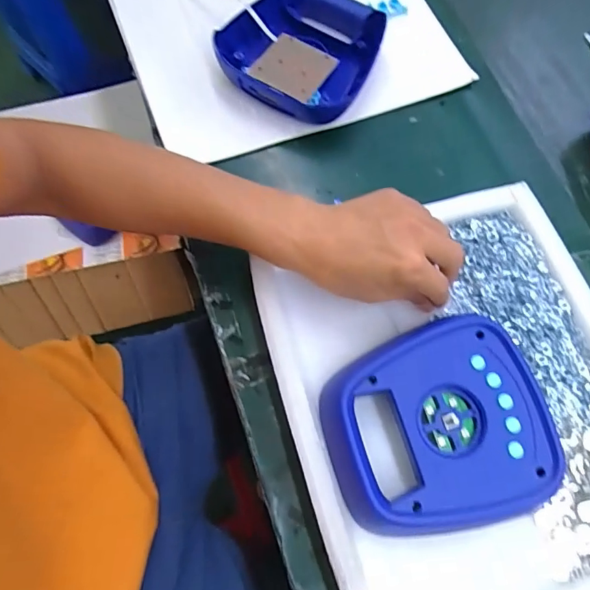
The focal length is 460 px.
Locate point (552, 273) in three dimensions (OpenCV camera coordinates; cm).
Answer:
(24.5, -2.1, 41.3)

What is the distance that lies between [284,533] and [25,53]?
144.3 cm

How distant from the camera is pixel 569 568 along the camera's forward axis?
1.147ft

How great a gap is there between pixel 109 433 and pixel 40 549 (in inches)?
4.51

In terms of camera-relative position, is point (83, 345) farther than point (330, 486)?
Yes

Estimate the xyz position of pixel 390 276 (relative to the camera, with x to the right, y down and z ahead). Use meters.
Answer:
(0.075, -0.015, 0.352)

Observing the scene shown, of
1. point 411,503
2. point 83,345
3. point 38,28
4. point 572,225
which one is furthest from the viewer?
point 38,28

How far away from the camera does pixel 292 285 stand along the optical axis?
0.429 m

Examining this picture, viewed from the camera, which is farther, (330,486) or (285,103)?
(285,103)

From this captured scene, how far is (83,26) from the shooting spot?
1.147m

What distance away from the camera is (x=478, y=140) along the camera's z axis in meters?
0.515

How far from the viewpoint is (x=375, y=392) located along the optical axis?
1.204ft

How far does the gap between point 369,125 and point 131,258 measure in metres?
0.565

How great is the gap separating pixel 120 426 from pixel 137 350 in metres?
0.132

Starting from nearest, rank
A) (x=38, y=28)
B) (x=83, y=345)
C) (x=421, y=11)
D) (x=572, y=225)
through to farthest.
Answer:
(x=572, y=225) → (x=83, y=345) → (x=421, y=11) → (x=38, y=28)

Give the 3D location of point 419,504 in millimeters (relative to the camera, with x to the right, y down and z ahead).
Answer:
(92, 153, 335)

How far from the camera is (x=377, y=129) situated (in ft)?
1.714

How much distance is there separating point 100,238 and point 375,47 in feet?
2.099

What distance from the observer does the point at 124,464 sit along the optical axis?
46.8 centimetres

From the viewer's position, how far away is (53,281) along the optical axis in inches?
35.74

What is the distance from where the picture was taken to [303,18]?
54.4 cm

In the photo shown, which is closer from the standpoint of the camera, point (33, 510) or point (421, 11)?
point (33, 510)

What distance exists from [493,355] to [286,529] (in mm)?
223
